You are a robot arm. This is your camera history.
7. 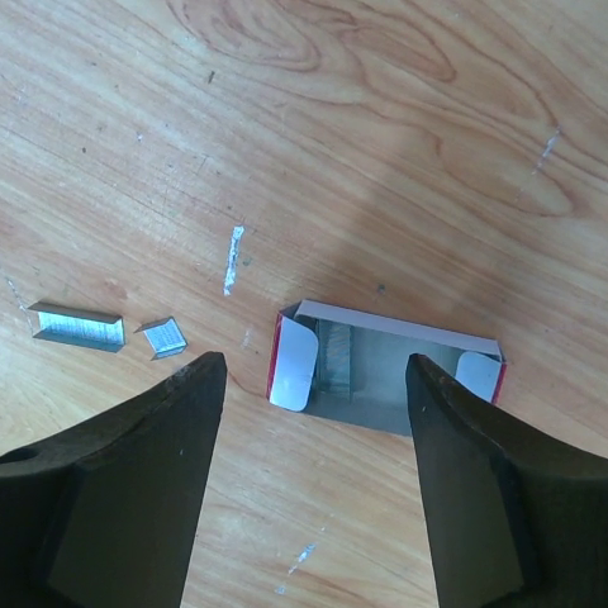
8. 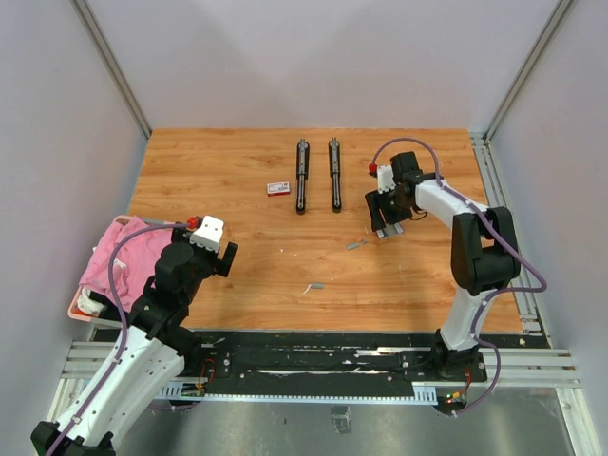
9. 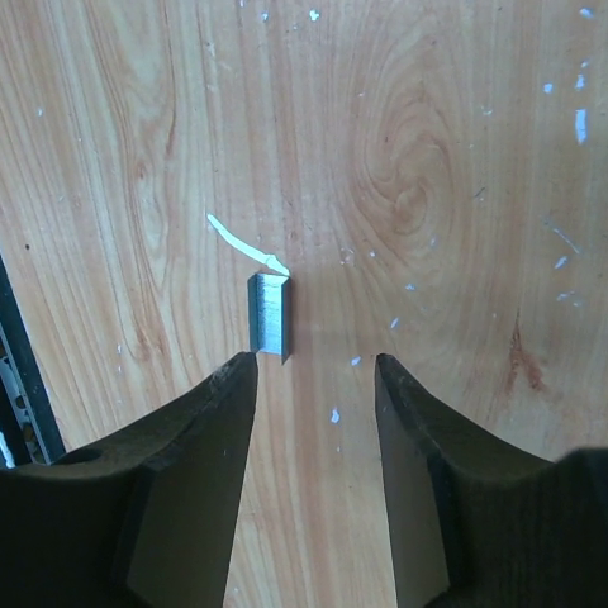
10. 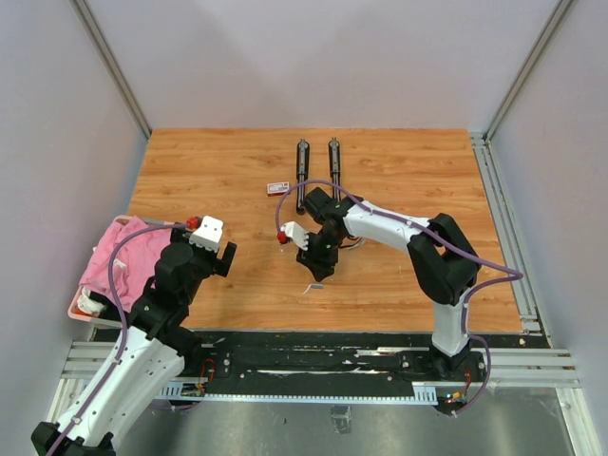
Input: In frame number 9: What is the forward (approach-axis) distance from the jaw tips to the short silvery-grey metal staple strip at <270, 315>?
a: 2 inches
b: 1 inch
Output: b
